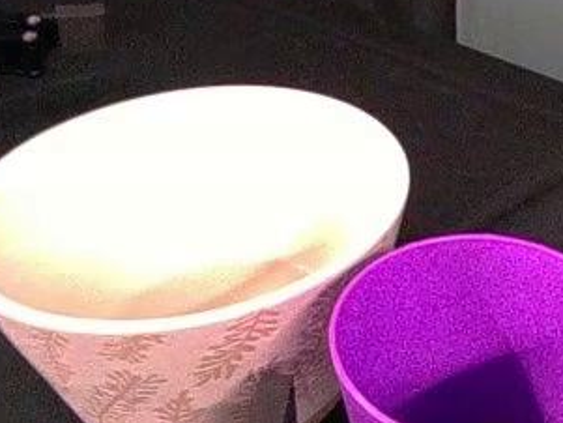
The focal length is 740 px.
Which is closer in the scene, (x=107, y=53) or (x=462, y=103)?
(x=462, y=103)

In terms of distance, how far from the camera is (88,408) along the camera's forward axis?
21.5 cm

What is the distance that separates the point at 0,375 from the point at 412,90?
267 mm

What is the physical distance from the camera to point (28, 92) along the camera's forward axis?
495 mm

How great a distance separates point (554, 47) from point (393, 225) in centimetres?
65.4

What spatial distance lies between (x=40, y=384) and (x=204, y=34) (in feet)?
1.11

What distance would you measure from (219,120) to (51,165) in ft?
0.20

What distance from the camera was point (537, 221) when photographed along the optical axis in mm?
323

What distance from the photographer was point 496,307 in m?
0.16

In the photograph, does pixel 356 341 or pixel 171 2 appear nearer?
pixel 356 341

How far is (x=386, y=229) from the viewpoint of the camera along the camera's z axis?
0.20 meters

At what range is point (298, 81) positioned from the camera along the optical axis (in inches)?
18.35

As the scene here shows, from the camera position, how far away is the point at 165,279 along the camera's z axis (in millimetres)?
296

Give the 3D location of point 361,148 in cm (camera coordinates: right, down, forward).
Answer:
(2.8, -2.2, 25.7)

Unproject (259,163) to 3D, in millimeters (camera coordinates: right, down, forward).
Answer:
(-8, -19, 289)

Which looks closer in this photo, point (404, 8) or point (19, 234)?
point (19, 234)

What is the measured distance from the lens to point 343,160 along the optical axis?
0.871ft

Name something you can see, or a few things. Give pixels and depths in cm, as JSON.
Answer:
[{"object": "small bright purple plastic cup", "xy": [479, 386], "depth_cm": 17.0}]
